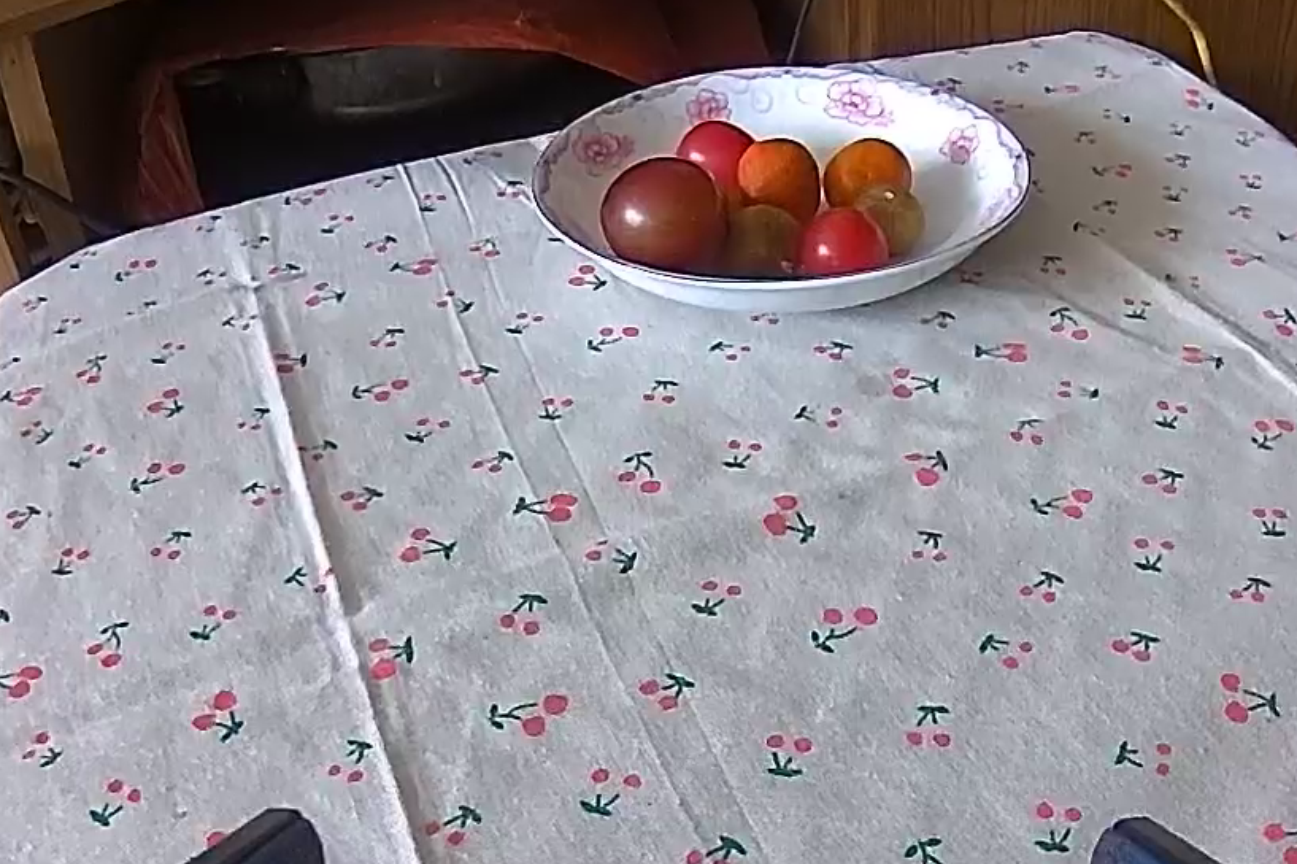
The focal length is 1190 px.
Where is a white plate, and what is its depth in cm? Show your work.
Position in the image: (967, 167)
Edge pixels: (534, 189), (1027, 189)
Apparent size = 1027 - 534 = 493 px
Actual size ≈ 18.1 cm
Distance = focal length · actual size / apparent size = 1190 · 18.1 / 493 = 43.7 cm
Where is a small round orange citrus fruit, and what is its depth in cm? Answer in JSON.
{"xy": [773, 175], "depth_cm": 41.3}
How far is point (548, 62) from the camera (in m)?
0.585
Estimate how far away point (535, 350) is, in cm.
39.5
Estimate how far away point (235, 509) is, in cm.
33.7
